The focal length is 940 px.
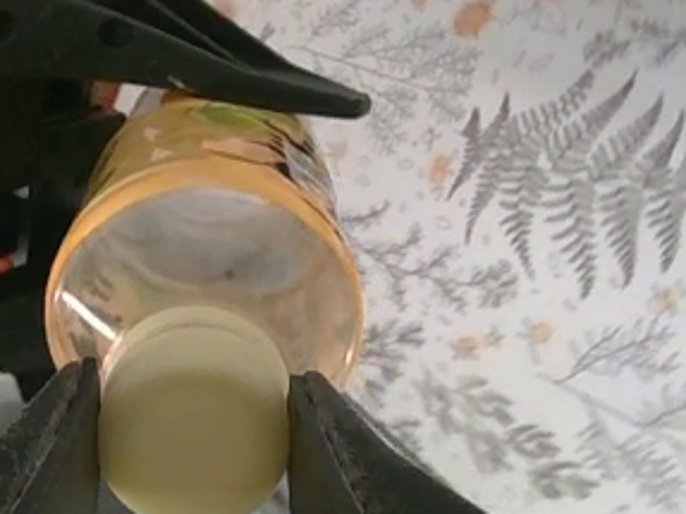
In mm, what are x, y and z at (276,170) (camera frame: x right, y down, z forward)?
(-14, -17, 188)

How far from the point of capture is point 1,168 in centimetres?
24.7

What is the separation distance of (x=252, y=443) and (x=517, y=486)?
36.0cm

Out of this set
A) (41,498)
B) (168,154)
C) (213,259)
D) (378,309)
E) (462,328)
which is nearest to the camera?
(41,498)

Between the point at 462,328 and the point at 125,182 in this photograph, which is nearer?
the point at 125,182

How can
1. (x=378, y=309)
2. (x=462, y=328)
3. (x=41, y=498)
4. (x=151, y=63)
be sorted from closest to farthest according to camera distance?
(x=41, y=498) < (x=151, y=63) < (x=462, y=328) < (x=378, y=309)

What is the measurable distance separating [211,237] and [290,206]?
0.015 m

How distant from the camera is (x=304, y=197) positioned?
0.178m

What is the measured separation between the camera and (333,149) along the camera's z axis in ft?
1.870

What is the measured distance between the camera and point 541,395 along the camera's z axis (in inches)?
17.47

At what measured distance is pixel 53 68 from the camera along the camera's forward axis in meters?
0.225

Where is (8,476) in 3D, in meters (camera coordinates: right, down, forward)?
(-0.033, 0.022, 0.090)

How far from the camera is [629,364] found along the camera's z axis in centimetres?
41.7

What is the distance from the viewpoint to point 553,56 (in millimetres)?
471

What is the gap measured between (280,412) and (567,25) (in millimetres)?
376

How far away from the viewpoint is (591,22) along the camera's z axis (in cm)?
45.9

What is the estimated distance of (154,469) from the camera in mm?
97

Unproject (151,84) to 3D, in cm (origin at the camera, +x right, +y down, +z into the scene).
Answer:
(-5.0, -4.5, 24.3)

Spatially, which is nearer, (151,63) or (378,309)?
(151,63)

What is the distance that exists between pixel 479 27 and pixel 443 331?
0.523 ft

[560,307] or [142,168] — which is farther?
[560,307]

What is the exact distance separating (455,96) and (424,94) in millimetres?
23

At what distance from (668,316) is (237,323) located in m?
0.309
